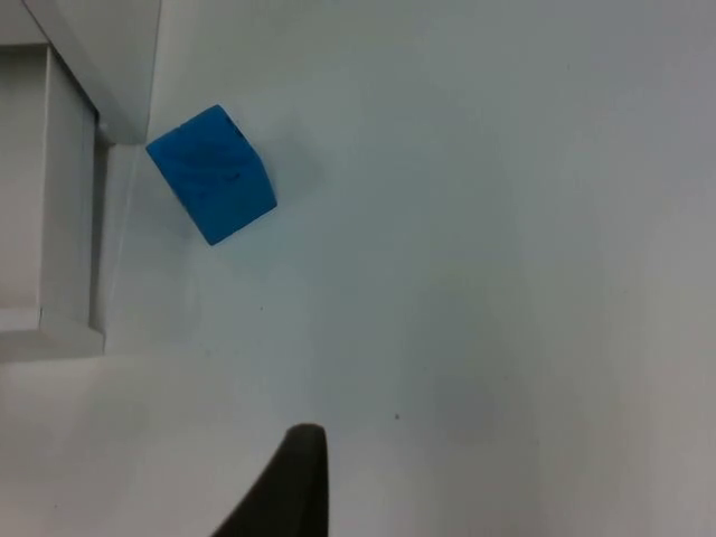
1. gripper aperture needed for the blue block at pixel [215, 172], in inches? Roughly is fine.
2 in
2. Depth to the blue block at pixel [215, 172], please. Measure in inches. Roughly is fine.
15 in
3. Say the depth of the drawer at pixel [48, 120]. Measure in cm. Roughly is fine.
36 cm
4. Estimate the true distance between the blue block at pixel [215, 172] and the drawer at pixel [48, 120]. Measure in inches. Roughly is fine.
3 in
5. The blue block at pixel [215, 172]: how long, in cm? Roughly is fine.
7 cm
